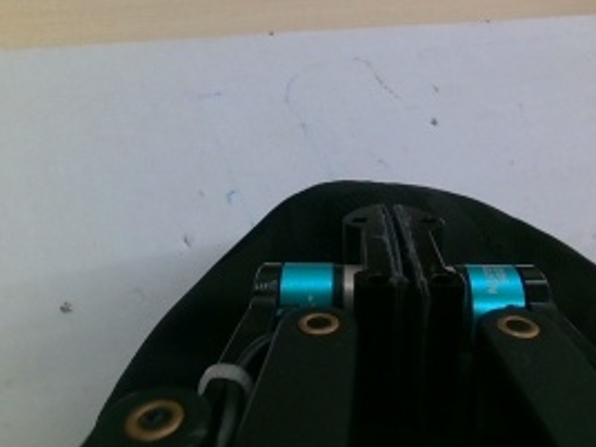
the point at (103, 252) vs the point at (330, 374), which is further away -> The point at (103, 252)
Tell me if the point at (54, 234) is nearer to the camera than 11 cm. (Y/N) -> N
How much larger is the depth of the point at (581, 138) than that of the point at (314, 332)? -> 27.2 cm
